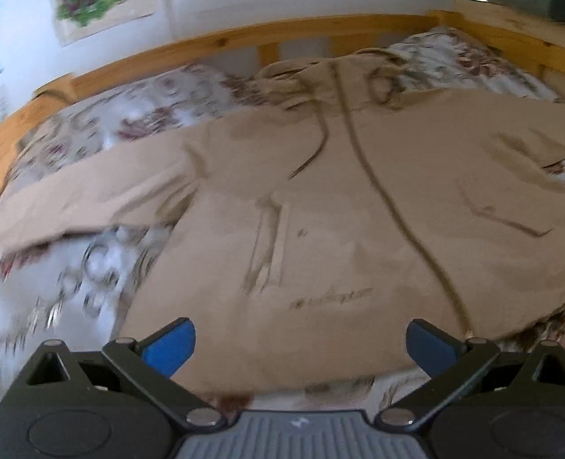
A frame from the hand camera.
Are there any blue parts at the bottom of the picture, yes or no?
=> Yes
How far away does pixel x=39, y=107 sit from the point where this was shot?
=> 576mm.
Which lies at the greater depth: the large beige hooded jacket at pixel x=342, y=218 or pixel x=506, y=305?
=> The large beige hooded jacket at pixel x=342, y=218.
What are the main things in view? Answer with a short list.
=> beige hooded jacket, floral bedding, wooden bed frame, black gripper
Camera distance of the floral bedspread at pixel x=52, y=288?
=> 277mm.
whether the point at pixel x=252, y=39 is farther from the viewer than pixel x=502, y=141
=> Yes.
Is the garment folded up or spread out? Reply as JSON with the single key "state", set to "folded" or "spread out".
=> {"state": "spread out"}
